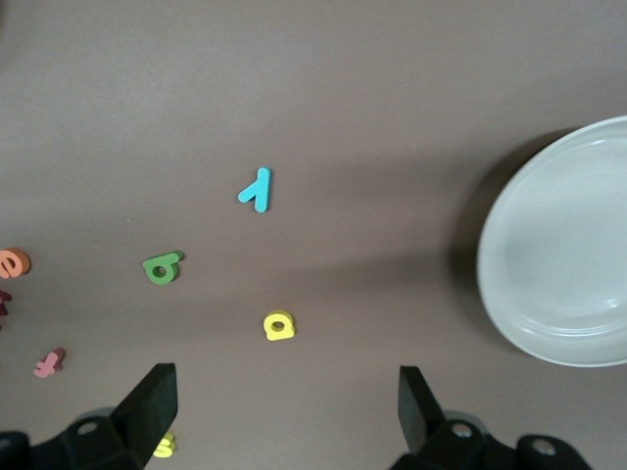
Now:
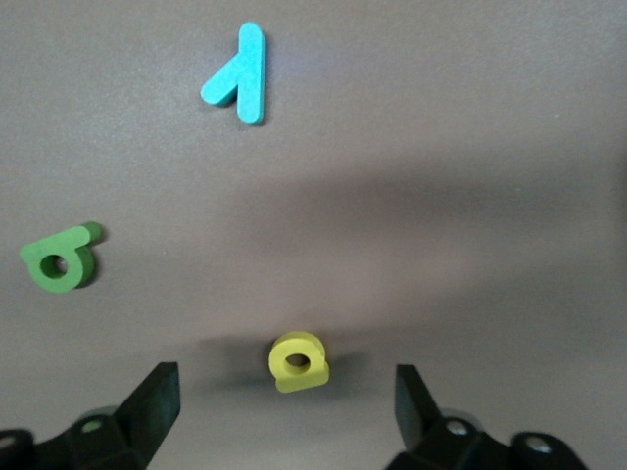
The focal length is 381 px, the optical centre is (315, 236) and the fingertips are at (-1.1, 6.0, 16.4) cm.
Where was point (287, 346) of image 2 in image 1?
[273, 317]
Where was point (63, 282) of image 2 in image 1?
[163, 279]
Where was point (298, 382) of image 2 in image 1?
[278, 335]
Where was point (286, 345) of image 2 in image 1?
[273, 317]
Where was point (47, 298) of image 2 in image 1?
[155, 286]
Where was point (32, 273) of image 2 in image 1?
[148, 274]
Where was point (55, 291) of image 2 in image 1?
[159, 283]
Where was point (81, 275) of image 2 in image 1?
[172, 276]
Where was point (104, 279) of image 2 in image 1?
[182, 278]
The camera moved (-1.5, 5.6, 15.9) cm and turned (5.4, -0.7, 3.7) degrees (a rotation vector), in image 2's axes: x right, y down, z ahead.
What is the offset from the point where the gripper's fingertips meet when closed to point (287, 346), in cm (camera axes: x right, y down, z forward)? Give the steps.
Match in image 1: (273, 317)
Lens distortion: small
With the camera's turn undone = (273, 317) rotated by (-5.4, 0.7, -3.7) degrees = (283, 358)
Parallax in y = 358 − 346 = 12 px
Pixels from centre = 358 − 236 = 122 px
Depth = (focal length × move down − pixels from centre × move ahead) ÷ parallax = (381 × 5.6 − 122 × 15.9) ÷ 12 = (2133.6 − 1939.8) ÷ 12 = 193.8 ÷ 12 = 16.2 cm
Right of the camera = (x − centre x) × depth ÷ focal length = (287 − 315) × 16.2 ÷ 381 = -1.2 cm
Down from the camera = (y − centre y) × depth ÷ focal length = (346 − 236) × 16.2 ÷ 381 = 4.7 cm
Offset = (right, down, depth) − fingertips = (-1.2, 4.7, 16.2) − (-1.1, 6.0, 16.4) = (-0.1, -1.3, -0.2) cm
Is that point where the fingertips would close? maybe
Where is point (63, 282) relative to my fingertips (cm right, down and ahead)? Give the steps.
Match in image 1: (163, 279)
Lens distortion: small
With the camera's turn undone = (163, 279) rotated by (-5.4, 0.7, -3.7) degrees = (170, 325)
Parallax in x = 170 − 63 = 107 px
Pixels from centre = 170 − 315 = -145 px
Depth = (focal length × move right − pixels from centre × move ahead) ÷ parallax = (381 × (-1.5) − (-145) × 15.9) ÷ 107 = (-571.5 − (-2305.5)) ÷ 107 = 1734 ÷ 107 = 16.2 cm
Right of the camera ≈ -10.9 cm
Down from the camera ≈ 2.0 cm
Offset = (right, down, depth) − fingertips = (-10.9, 2.0, 16.2) − (-1.1, 6.0, 16.4) = (-9.8, -4.0, -0.2) cm
Is that point where the fingertips would close? no
